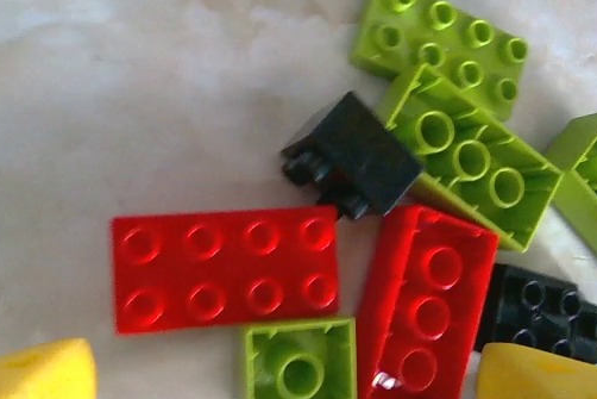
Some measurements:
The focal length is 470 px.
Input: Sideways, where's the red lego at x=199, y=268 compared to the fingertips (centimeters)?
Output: left by 2.3 cm
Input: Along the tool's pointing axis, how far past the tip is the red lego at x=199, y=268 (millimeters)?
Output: 34 mm
